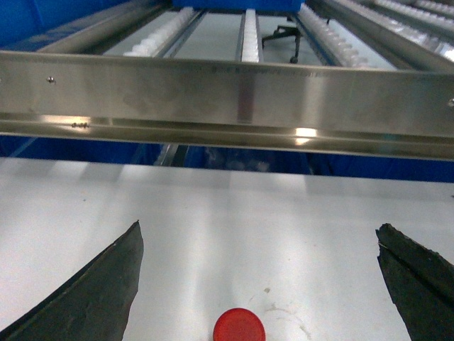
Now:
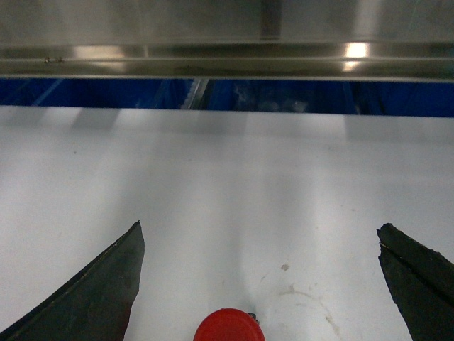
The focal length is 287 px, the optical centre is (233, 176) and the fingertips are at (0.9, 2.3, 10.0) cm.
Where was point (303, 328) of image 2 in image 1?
[283, 336]
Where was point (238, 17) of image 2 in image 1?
[223, 107]
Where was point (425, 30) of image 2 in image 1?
[353, 125]
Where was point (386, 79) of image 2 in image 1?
[332, 152]
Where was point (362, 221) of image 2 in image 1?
[322, 253]
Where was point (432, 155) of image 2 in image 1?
[367, 205]
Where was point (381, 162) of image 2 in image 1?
[332, 210]
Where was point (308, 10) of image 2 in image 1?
[274, 107]
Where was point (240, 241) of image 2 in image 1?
[230, 270]
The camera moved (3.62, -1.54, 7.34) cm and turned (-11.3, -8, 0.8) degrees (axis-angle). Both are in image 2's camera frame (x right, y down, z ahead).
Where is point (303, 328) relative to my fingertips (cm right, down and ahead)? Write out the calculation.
Match in image 1: (283, 336)
Lens distortion: small
With the camera's turn undone = (283, 336) rotated by (11.3, 8, -0.8) degrees = (321, 271)
Parallax in y = 271 - 328 = -57 px
Pixels from centre = 271 - 176 = 95 px
Depth = (focal length * move down - pixels from centre * move ahead) / parallax = (287 * (-1.54) - 95 * 7.34) / (-57) = (-441.98 - 697.3) / (-57) = -1139.28 / (-57) = 20.0 cm
Right of the camera = (x - centre x) * depth / focal length = (303 - 233) * 20.0 / 287 = 4.9 cm
Down from the camera = (y - centre y) * depth / focal length = (328 - 176) * 20.0 / 287 = 10.6 cm
Offset = (right, down, depth) - fingertips = (4.9, 10.6, 20.0) - (0.9, 2.3, 10.0) = (4.0, 8.3, 10.0) cm
If I closed now, would that point be between the fingertips? no
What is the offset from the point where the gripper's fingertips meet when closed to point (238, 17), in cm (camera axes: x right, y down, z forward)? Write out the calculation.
Match in image 1: (223, 107)
Lens distortion: small
With the camera's turn undone = (223, 107) rotated by (11.3, 8, -0.8) degrees = (263, 43)
Parallax in y = 43 - 17 = 26 px
Pixels from centre = 43 - 176 = -133 px
Depth = (focal length * move down - pixels from centre * move ahead) / parallax = (287 * (-1.54) - (-133) * 7.34) / 26 = (-441.98 - (-976.22)) / 26 = 534.24 / 26 = 20.5 cm
Right of the camera = (x - centre x) * depth / focal length = (238 - 233) * 20.5 / 287 = 0.4 cm
Down from the camera = (y - centre y) * depth / focal length = (17 - 176) * 20.5 / 287 = -11.4 cm
Offset = (right, down, depth) - fingertips = (0.4, -11.4, 20.5) - (0.9, 2.3, 10.0) = (-0.5, -13.7, 10.5) cm
If I closed now, would that point be between the fingertips? no
